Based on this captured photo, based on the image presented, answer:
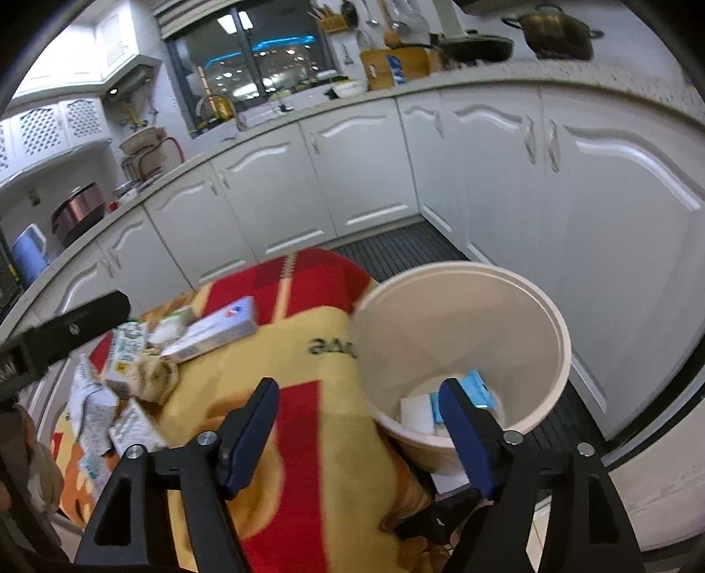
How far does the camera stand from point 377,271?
1.201m

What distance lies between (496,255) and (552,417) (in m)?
0.521

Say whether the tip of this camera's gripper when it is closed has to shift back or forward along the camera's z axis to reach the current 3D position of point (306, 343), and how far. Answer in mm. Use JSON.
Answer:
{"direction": "forward", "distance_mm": 106}

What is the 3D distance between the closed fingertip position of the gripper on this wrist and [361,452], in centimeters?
6.5

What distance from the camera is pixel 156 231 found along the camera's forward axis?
1.142 m

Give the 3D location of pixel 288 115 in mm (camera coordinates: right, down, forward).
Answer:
(-294, -880, 951)

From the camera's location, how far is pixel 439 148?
849mm

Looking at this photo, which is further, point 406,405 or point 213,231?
point 213,231

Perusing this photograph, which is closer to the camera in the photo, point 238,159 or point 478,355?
point 478,355

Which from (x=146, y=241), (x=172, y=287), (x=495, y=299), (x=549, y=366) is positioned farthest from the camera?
(x=172, y=287)

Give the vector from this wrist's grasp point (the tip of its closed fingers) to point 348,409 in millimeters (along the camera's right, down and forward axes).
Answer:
(-6, 32, 56)

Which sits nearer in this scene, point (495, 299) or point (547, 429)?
point (495, 299)

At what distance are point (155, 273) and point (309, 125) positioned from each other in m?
1.037

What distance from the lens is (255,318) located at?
27.4cm

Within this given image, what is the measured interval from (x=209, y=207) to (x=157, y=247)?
0.367 metres

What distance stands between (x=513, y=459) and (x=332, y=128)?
1.336 metres

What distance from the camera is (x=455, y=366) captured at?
49.2 centimetres

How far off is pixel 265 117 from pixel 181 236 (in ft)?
2.855

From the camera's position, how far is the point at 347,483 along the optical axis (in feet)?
0.471

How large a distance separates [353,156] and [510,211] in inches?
32.80

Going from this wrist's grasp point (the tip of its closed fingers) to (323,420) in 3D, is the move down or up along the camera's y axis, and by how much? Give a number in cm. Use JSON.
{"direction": "down", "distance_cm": 3.8}

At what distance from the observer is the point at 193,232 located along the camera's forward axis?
122.2cm

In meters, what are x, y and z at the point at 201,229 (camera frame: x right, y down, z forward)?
(-0.807, -0.442, 1.222)

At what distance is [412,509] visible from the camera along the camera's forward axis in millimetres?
331

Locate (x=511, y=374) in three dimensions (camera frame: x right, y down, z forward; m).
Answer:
(0.262, 0.102, 0.392)

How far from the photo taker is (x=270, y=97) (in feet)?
4.222

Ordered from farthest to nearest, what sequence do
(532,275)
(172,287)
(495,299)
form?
(172,287) → (532,275) → (495,299)
